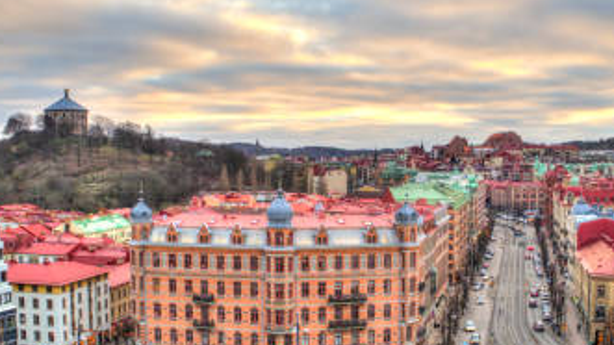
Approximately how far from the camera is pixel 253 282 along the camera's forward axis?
79.9 meters

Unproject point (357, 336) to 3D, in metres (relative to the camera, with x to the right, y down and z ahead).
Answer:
(6.00, 19.23, 79.68)

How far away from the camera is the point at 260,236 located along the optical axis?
80.8m

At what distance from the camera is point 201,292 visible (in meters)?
82.0

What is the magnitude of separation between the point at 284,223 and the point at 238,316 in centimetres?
1204

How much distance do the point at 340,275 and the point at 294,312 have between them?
6.76 meters

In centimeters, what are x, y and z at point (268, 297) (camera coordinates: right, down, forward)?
(-425, 1438, 7942)

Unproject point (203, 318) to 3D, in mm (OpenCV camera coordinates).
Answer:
(-11844, 17015, 81788)

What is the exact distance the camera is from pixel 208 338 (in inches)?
3212

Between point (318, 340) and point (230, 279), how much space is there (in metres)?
12.3

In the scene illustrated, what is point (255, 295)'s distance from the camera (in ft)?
262

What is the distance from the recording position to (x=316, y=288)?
3126 inches

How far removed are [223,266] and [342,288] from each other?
1402cm

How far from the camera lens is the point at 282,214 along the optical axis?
79873mm

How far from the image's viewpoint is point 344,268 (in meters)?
80.0

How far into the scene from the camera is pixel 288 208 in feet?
264
